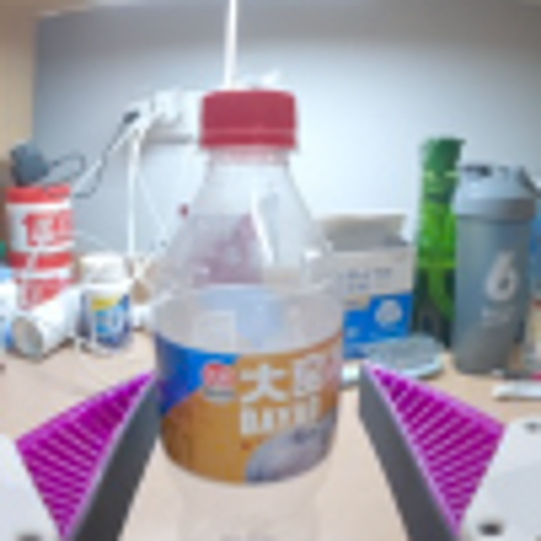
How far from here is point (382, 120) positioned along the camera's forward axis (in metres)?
0.716

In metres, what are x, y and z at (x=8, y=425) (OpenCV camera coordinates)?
(-0.228, 0.148, 0.351)

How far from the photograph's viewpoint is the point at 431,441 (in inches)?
4.25

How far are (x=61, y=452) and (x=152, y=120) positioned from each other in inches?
25.80

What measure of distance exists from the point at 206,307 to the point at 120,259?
41.9 cm

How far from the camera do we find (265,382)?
0.140 m

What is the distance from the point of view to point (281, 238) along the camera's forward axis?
145 millimetres

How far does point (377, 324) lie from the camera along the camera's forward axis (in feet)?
1.762

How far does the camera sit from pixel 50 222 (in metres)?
0.597

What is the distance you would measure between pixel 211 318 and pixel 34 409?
0.344 m

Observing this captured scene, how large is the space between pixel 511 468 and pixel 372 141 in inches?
27.59

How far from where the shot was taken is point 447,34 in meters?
0.665

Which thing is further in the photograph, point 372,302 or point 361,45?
point 361,45

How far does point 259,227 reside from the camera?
143 mm

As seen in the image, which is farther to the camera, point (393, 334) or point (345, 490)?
point (393, 334)

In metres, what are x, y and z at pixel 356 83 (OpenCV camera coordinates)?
(0.141, -0.299, 0.706)

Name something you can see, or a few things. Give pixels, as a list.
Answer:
- clear plastic water bottle [249, 345]

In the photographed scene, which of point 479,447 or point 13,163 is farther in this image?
point 13,163
